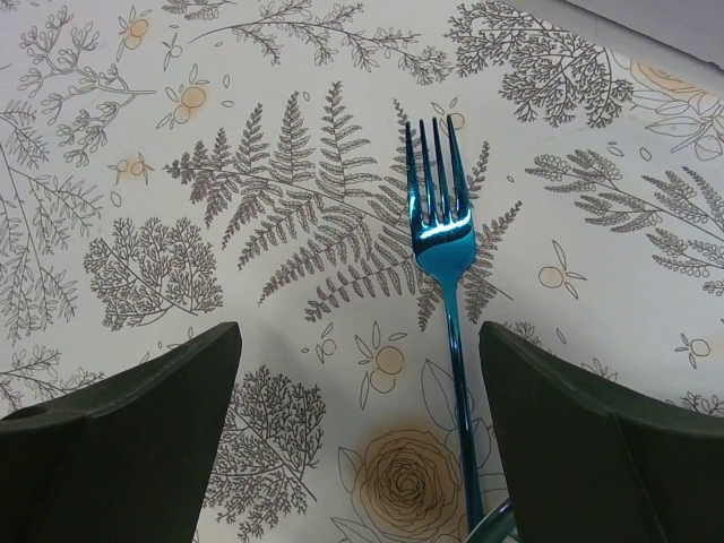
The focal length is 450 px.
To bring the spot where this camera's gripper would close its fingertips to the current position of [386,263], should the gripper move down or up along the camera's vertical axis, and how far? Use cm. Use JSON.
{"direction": "up", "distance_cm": 2.4}

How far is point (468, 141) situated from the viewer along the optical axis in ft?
0.585

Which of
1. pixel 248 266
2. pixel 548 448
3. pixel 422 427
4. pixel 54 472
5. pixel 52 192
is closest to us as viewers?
pixel 54 472

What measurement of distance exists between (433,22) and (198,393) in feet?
0.582

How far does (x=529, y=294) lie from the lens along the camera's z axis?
0.531 feet

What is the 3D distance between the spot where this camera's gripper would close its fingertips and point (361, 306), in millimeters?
26

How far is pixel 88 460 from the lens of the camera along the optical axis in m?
0.069

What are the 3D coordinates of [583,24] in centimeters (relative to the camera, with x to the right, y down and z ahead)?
(9.0, -10.3, 18.0)

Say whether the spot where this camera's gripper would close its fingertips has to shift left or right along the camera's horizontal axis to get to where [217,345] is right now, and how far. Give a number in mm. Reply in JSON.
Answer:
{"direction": "left", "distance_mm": 40}

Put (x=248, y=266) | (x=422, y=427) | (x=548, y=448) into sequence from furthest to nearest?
(x=248, y=266)
(x=422, y=427)
(x=548, y=448)

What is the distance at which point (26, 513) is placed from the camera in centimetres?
6.0

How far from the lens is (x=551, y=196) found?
6.58 inches

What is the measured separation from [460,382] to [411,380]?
18 mm

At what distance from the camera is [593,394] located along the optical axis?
0.087 meters

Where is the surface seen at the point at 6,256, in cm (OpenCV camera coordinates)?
(-17.6, -1.0, 21.7)

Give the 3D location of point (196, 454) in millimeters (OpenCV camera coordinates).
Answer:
(-42, 45, 112)

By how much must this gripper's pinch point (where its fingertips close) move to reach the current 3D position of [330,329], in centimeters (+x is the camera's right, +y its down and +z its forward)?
(-1.1, 0.2, 2.6)

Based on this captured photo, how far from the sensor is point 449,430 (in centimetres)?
15.8

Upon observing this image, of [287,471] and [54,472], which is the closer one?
[54,472]

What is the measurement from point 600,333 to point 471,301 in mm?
45

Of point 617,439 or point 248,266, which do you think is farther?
point 248,266

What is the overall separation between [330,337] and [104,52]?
19.5 cm

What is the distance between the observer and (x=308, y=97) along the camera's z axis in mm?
198

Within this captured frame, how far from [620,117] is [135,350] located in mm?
219

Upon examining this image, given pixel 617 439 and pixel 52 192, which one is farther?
pixel 52 192

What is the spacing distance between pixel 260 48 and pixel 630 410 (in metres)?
0.210

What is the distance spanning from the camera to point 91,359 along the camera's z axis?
19.6 cm
